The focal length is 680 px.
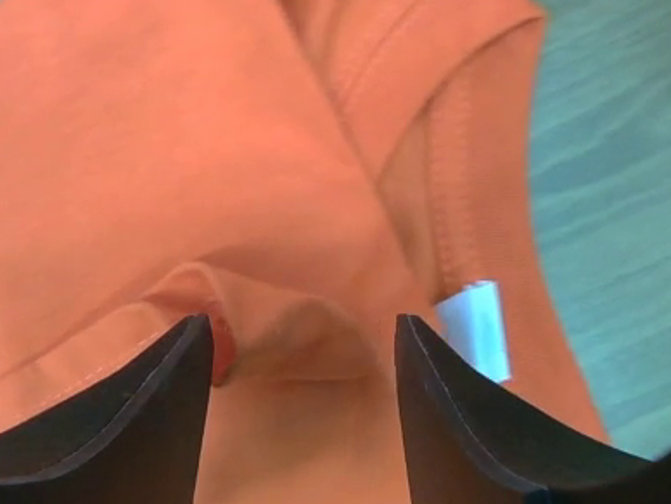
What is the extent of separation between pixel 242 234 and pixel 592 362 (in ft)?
0.365

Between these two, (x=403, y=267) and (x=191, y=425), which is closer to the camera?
(x=191, y=425)

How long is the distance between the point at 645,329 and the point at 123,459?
0.169 metres

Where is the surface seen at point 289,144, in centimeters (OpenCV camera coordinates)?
(-1.3, -3.0, 19.2)

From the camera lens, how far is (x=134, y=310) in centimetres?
18.7

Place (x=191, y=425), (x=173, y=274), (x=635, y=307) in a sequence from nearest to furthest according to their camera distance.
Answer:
(x=191, y=425), (x=173, y=274), (x=635, y=307)

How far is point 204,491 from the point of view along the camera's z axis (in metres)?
0.198

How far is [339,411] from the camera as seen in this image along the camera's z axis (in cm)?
19.8

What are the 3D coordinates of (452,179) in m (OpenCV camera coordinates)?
(0.034, -0.021, 0.197)

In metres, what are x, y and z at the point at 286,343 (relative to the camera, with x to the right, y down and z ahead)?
(-0.013, 0.023, 0.173)

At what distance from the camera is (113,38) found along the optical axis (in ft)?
0.617

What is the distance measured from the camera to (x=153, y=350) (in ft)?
0.404

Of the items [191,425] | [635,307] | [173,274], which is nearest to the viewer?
[191,425]

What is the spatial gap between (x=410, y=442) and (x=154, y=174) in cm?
10.7

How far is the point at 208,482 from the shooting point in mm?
198

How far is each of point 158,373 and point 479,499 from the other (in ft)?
0.198

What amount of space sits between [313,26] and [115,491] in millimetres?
144

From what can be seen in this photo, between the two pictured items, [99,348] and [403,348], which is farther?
[99,348]

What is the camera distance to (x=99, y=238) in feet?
0.627

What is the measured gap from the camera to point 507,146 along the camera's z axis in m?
0.196

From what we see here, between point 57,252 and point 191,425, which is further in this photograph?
point 57,252

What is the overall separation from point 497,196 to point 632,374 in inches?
2.72

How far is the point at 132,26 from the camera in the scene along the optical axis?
188 millimetres
